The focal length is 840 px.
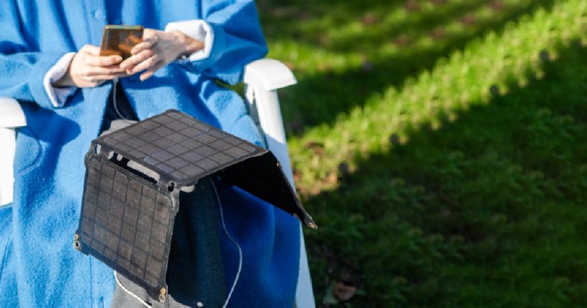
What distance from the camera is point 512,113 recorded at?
394cm

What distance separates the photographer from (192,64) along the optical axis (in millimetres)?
2653

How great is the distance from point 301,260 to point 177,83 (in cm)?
69

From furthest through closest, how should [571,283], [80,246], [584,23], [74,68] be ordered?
[584,23]
[571,283]
[74,68]
[80,246]

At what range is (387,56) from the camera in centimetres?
474

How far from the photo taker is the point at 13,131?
2.46m

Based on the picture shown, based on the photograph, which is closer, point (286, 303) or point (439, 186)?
point (286, 303)

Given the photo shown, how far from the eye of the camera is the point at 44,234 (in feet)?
7.47

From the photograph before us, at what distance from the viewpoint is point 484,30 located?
475cm

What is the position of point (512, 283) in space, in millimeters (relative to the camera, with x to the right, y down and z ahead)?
(813, 480, 3108)

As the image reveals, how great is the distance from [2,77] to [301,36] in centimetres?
265

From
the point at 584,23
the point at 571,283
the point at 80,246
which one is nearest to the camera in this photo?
the point at 80,246

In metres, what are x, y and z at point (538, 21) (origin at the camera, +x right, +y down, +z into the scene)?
(1.34, -0.72, 4.60)

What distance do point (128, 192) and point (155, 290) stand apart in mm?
227

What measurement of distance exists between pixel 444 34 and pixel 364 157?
1.36 meters

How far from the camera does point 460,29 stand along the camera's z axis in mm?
4851

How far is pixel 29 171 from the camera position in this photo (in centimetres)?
237

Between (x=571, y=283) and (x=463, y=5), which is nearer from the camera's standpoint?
(x=571, y=283)

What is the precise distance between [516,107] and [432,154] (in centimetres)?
52

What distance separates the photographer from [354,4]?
5398 millimetres

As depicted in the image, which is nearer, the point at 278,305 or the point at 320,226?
the point at 278,305

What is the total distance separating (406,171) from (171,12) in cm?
143

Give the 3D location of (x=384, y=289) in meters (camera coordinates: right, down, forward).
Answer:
(0.34, 0.51, 3.14)
